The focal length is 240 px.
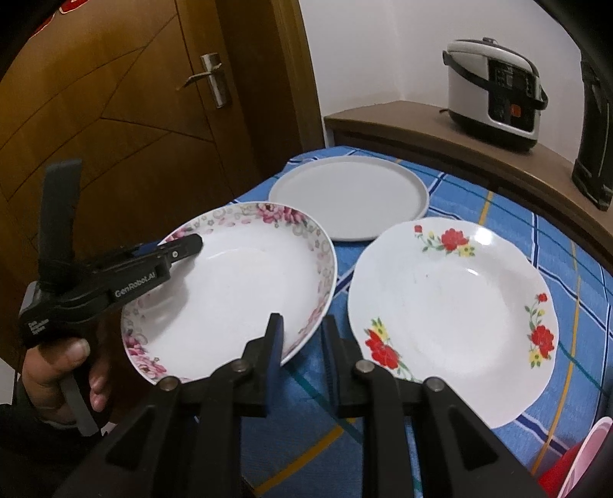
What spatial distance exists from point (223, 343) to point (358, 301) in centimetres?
9.6

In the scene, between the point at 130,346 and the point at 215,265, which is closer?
the point at 130,346

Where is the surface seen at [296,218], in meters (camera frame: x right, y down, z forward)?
(-0.003, -0.036, 0.194)

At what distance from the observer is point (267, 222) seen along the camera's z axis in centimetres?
21.1

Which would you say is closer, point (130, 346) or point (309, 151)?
point (130, 346)

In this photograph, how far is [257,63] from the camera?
14.49 inches

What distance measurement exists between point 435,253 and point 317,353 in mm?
132

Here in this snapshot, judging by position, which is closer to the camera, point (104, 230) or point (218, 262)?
point (218, 262)

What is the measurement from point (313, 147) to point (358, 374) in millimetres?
499

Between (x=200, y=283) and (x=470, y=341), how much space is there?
0.223m

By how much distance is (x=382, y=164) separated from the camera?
32.5cm

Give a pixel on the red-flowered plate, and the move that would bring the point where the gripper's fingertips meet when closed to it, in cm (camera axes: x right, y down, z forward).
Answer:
(452,307), offset (11.8, -0.1, 2.3)

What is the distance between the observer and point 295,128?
1.423ft

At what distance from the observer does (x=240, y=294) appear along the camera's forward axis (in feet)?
0.588

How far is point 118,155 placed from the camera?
1.216ft

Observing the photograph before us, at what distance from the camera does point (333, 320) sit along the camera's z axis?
10.9cm

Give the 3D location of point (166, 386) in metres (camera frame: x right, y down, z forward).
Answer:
(-0.044, 0.041, 0.061)

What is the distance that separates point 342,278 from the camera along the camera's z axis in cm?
19.6
